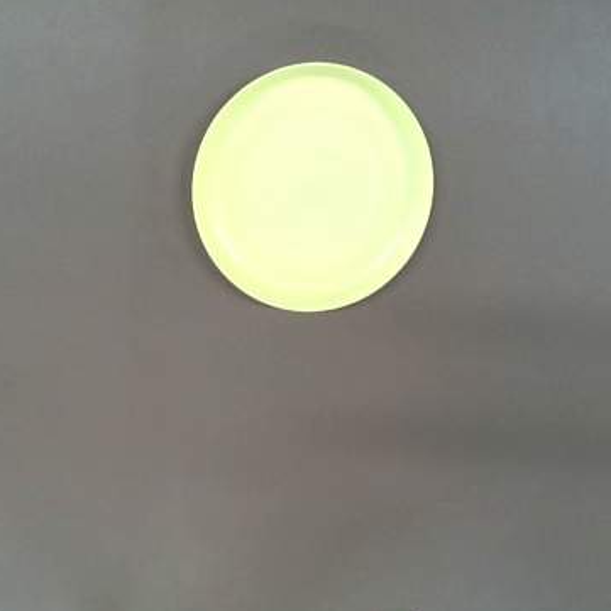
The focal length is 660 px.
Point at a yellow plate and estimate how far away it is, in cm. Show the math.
Pixel: (313, 163)
Edge pixels: (312, 63), (312, 310)
Size in pixels = 310 - 63 = 247 px
Physical size: about 18.6 cm
Depth = focal length * physical size / size in pixels = 660 * 18.6 / 247 = 49.7 cm
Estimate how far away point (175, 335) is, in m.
0.567
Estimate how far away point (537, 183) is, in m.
0.510
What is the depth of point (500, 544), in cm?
63.6
